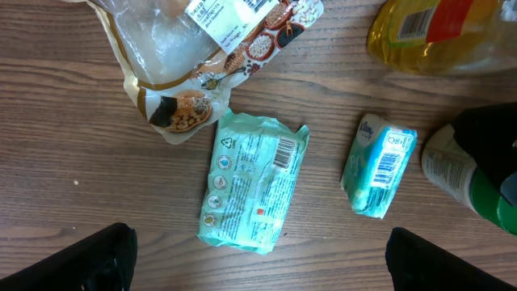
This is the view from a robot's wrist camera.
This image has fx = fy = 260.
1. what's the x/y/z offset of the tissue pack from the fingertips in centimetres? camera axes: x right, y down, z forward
8.9, -1.9, 9.9
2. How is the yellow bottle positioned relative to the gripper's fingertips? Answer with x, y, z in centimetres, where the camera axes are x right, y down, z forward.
9.3, -9.2, 3.9
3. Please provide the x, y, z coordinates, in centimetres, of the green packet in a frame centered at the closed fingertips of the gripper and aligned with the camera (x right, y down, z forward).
-0.3, -0.2, 13.1
